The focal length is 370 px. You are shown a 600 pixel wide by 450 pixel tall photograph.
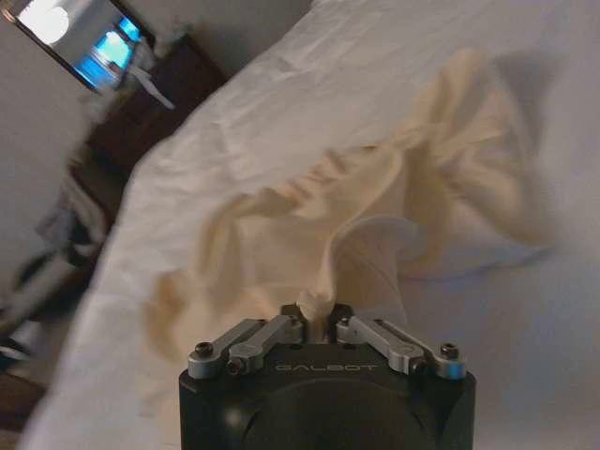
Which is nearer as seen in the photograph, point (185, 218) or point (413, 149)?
point (413, 149)

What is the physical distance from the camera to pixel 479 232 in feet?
0.914

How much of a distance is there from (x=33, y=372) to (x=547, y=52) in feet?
12.886

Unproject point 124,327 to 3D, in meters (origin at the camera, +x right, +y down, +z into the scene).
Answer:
(-0.303, 0.178, 0.645)

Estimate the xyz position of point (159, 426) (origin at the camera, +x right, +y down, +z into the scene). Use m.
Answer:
(-0.156, 0.229, 0.418)

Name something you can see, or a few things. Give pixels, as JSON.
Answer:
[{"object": "clothes", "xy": [374, 215]}]

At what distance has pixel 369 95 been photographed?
578mm

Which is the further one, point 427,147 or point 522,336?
point 427,147

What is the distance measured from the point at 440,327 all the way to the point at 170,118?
10.155ft

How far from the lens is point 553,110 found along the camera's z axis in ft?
1.045

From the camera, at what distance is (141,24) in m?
3.043

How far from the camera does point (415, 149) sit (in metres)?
0.386

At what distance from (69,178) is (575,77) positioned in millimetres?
3144

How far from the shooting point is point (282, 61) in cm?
118.5

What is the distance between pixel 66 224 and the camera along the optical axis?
3413 mm

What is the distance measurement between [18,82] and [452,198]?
382.4 cm

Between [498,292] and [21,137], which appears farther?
[21,137]

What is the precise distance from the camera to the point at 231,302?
347 mm
